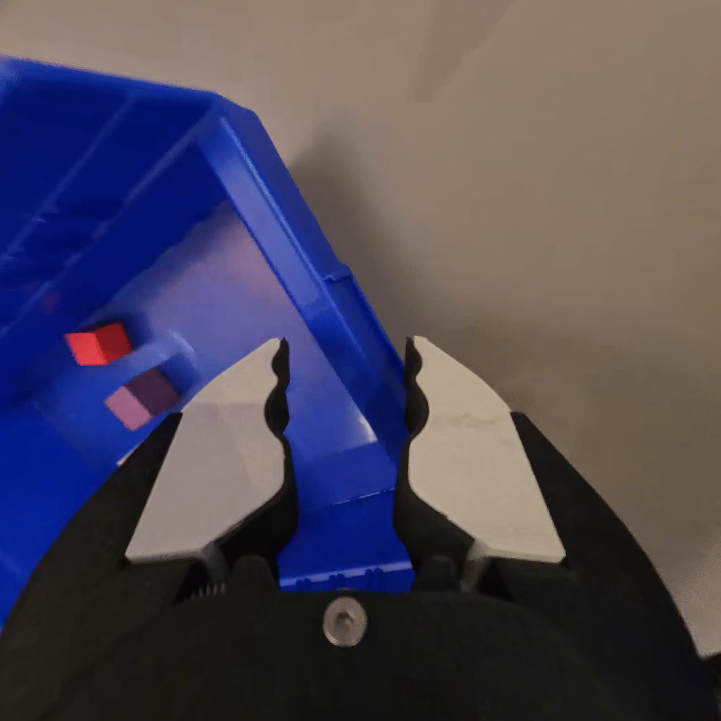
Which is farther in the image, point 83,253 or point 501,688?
point 83,253

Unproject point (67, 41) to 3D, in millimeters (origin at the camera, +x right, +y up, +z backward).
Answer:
(-131, 142, -160)

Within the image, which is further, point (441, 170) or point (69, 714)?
point (441, 170)

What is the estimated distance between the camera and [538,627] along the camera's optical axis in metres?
0.05

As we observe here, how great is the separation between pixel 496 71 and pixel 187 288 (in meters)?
0.17

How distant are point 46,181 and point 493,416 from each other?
0.448 ft

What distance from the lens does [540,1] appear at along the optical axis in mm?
122

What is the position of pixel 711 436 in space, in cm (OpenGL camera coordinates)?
(15.6, -3.4, -16.5)

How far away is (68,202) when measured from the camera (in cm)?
11.2

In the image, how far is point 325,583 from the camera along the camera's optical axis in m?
0.19

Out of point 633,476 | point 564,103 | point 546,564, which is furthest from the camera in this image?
point 633,476

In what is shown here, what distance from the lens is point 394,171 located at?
0.497ft

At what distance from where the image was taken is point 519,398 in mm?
179

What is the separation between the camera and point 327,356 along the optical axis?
0.445 feet

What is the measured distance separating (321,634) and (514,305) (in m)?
0.15

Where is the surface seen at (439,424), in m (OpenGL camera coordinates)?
(0.019, -0.016, -0.087)

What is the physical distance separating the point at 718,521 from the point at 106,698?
253mm

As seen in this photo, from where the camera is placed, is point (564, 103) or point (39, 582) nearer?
point (39, 582)

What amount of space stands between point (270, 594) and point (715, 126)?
0.18 metres

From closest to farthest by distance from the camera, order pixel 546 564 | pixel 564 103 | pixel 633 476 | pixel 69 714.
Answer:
pixel 69 714
pixel 546 564
pixel 564 103
pixel 633 476

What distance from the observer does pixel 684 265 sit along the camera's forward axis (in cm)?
14.2

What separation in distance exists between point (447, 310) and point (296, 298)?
0.247ft

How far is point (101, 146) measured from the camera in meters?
0.10
